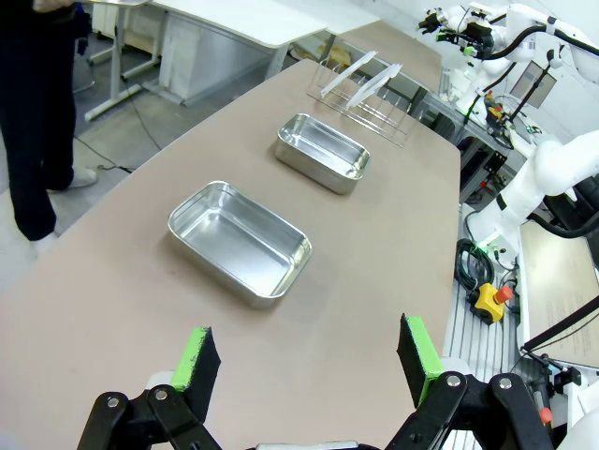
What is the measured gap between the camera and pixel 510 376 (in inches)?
3.50

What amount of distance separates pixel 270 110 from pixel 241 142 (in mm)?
161

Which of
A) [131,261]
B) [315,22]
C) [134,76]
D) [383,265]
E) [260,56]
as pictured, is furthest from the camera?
[260,56]

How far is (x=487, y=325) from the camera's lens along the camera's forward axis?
2.560 ft

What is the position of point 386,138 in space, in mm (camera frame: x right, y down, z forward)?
(233, -248, 878)

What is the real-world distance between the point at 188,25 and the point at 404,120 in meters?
1.50

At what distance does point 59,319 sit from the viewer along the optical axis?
13.45 inches

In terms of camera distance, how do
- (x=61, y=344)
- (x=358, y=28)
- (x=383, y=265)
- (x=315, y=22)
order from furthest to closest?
(x=358, y=28), (x=315, y=22), (x=383, y=265), (x=61, y=344)

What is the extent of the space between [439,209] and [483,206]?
2135 millimetres

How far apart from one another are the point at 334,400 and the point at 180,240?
29.6cm

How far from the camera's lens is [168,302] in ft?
1.36

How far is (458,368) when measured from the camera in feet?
0.33

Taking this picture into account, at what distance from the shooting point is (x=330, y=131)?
2.328 feet

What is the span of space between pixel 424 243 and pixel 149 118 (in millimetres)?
1816

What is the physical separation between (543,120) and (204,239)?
332.5cm

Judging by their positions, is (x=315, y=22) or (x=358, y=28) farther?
(x=358, y=28)

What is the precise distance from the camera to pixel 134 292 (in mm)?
406

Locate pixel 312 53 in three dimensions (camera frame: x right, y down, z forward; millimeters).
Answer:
(115, -1642, 2888)

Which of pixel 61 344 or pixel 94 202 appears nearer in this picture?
pixel 61 344

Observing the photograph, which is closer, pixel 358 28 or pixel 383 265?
pixel 383 265

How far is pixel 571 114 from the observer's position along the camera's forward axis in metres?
2.30

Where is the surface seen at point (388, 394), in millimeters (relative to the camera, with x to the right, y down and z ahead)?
(128, 235, 440)

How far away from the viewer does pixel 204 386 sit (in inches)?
4.40
